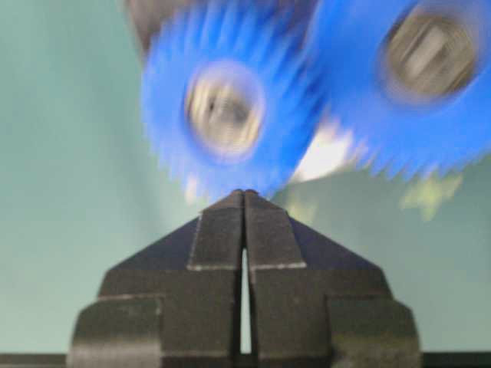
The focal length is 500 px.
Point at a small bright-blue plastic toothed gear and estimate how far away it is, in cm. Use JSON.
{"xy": [242, 32], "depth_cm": 15.7}
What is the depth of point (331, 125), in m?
0.179
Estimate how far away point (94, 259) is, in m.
0.307
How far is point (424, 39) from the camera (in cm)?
16.2
